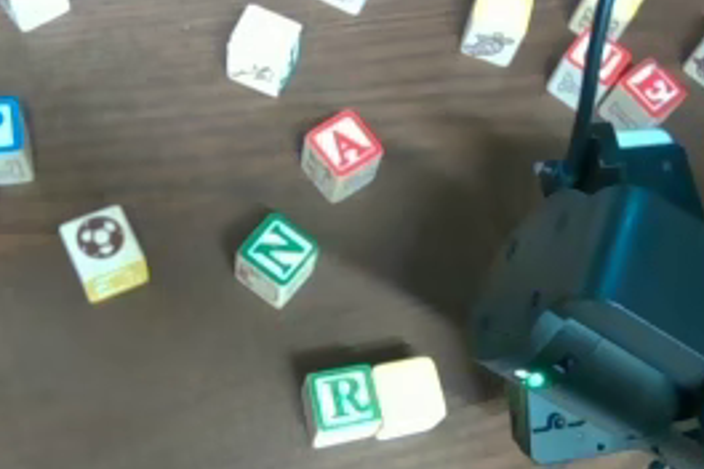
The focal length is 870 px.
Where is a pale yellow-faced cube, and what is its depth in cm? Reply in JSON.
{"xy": [412, 398], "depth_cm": 40.0}
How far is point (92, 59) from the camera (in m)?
0.456
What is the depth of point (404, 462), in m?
0.422
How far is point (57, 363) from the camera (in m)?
0.406
